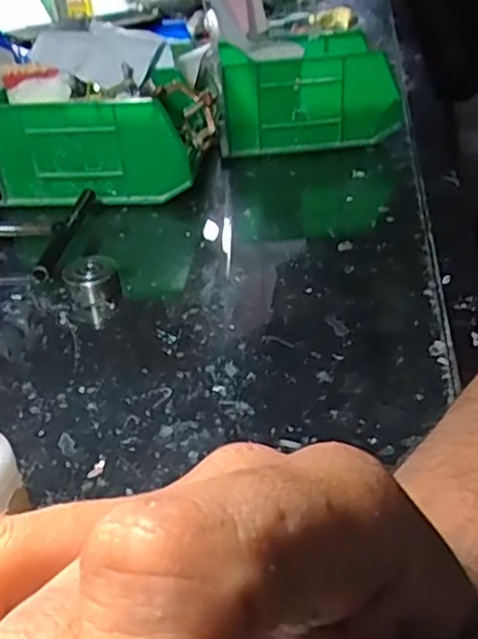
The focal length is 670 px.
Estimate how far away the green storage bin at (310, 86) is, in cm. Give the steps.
Endpoints: (221, 102), (399, 88)
True size ≈ 17.5 cm
Size in pixels = √((399 - 221)² + (102 - 88)²) = 179 px
Depth = focal length × true size / size in pixels = 670 × 17.5 / 179 = 65.5 cm
